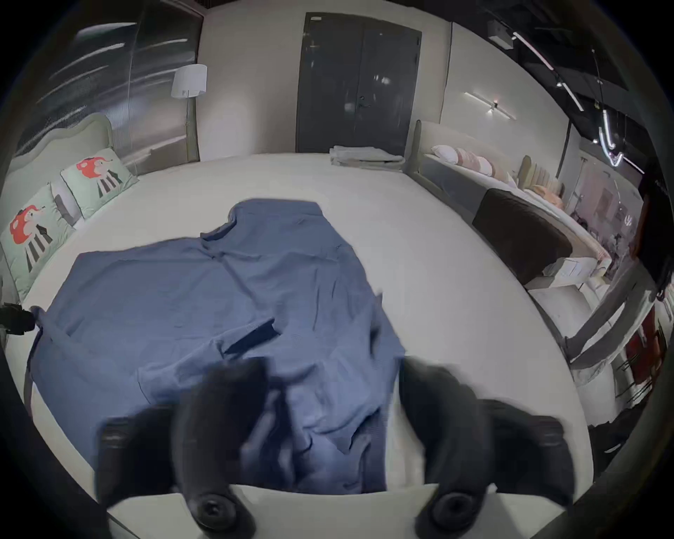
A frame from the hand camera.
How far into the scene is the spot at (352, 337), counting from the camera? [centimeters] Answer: 15.2 centimeters.
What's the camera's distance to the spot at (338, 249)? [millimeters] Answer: 275 millimeters.
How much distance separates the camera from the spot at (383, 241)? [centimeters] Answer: 31.6 centimeters.
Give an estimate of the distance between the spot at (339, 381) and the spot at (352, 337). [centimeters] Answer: 3.8 centimeters.
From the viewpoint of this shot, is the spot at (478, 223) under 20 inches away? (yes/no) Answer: No.
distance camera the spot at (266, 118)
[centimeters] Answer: 187.3 centimeters.
